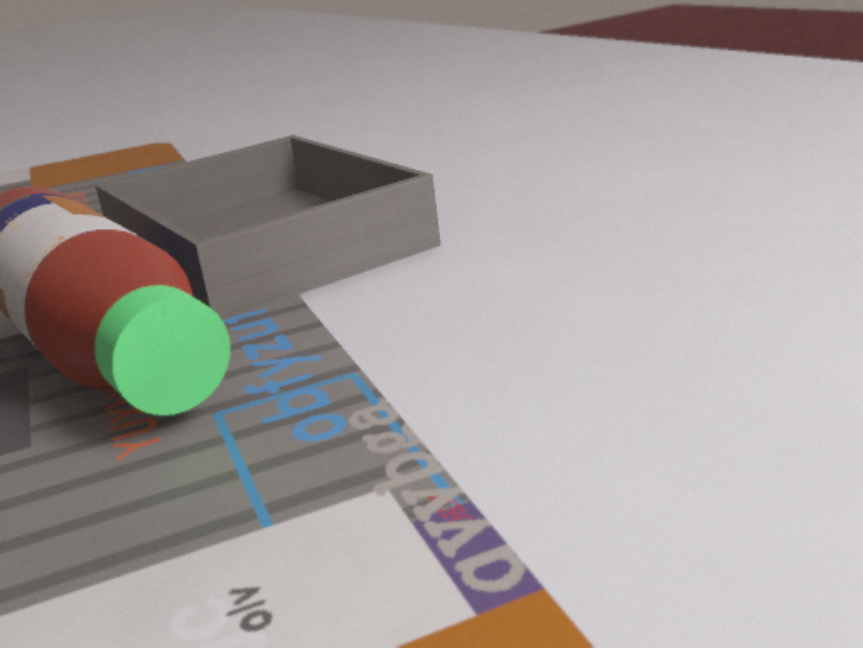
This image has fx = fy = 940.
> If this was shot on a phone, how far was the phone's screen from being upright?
~24°
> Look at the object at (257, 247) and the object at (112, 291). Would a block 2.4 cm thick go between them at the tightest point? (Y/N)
N
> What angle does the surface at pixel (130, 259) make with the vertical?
~67°
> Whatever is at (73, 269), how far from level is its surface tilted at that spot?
~33°
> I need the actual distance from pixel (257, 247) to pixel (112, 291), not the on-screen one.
~7.4 cm
